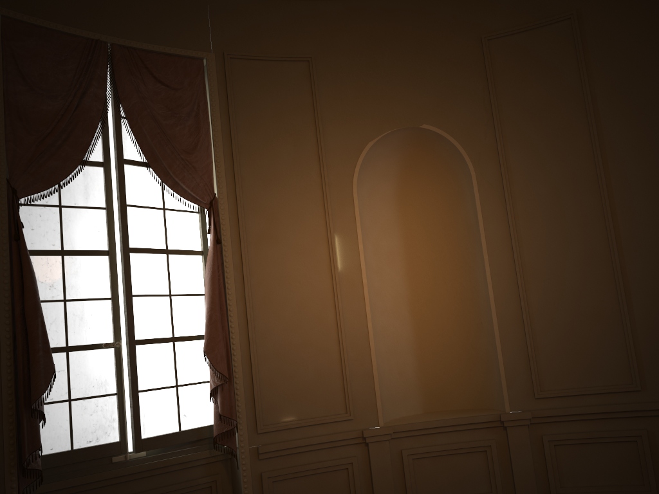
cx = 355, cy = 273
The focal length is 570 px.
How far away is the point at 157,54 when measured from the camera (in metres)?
4.10

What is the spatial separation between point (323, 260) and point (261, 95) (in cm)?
135

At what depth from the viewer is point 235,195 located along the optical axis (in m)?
4.16

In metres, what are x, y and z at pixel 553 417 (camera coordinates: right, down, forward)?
(1.42, 1.03, 4.08)

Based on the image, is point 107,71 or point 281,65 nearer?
point 107,71

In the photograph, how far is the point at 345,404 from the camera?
4156mm

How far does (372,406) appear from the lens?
4.19 m

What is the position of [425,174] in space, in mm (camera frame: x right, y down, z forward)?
(590, -835, 4823)

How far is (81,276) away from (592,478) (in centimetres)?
374

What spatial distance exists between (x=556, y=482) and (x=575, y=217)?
1.91 meters

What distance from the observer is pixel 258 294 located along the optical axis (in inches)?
162

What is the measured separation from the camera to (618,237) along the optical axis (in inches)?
160

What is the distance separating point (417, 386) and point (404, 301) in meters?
0.71

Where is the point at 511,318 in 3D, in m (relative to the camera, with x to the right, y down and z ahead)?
(1.15, 0.33, 4.24)

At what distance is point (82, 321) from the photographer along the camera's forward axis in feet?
12.1

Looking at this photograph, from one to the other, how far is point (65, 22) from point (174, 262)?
171cm

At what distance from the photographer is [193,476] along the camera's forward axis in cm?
394

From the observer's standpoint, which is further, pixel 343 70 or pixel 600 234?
pixel 343 70

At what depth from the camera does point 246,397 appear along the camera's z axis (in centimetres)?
396

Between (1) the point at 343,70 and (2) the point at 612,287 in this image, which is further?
(1) the point at 343,70

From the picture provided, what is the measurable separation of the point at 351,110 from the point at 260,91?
28.3 inches
